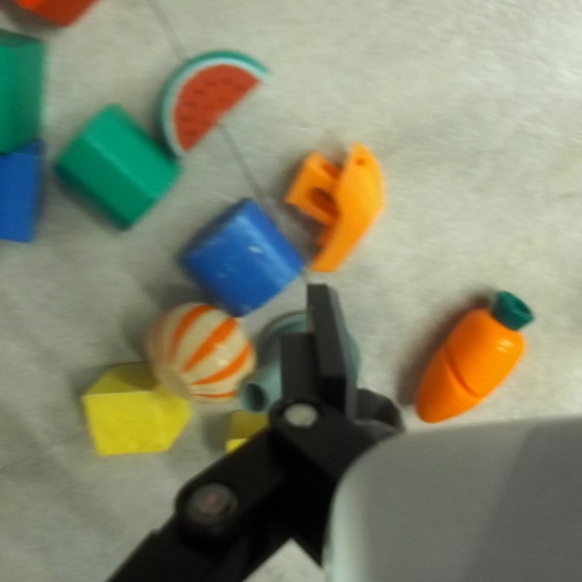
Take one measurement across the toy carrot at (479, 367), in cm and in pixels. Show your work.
Actual size ≈ 3.4 cm
Edges: (444, 339), (500, 383)
Apparent size = sqrt((500 - 444)^2 + (383 - 339)^2) = 71 px
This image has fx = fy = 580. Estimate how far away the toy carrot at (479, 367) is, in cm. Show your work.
Distance from the camera = focal length * actual size / apparent size = 580 * 3.4 / 71 = 27.8 cm
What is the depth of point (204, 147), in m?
0.267
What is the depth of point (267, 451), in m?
0.105
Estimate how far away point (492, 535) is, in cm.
6.7
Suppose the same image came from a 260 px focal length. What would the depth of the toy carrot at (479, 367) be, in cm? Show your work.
Distance from the camera = focal length * actual size / apparent size = 260 * 3.4 / 71 = 12.5 cm
